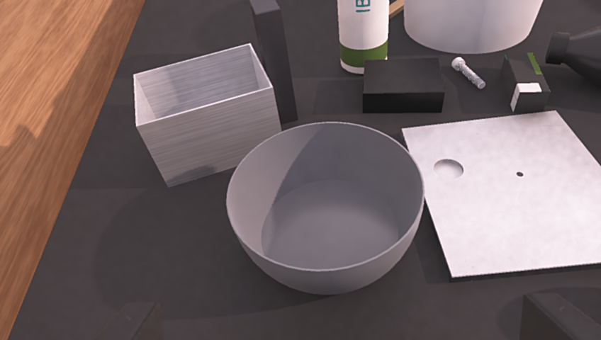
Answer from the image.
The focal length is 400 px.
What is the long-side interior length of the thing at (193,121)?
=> about 11 cm
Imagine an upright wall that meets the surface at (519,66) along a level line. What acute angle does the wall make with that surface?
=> about 90 deg
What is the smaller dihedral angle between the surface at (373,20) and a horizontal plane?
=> about 90 deg
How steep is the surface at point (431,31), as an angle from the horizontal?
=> about 85 deg
